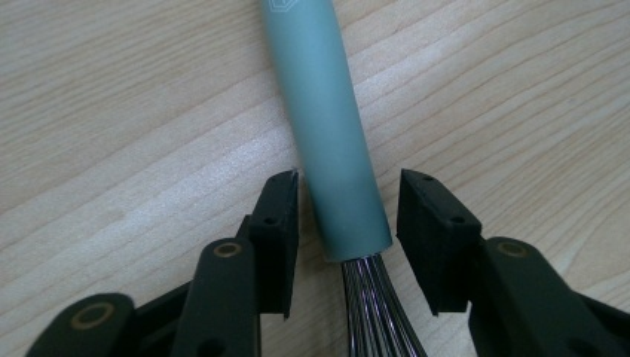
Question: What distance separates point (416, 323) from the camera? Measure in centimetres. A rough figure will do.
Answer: 12

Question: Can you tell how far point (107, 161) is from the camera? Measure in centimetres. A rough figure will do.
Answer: 11

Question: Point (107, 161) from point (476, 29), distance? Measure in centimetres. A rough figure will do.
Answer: 15

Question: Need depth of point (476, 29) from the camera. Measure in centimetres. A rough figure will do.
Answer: 13

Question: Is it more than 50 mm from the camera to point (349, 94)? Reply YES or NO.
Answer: YES

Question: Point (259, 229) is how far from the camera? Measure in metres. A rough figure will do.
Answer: 0.07

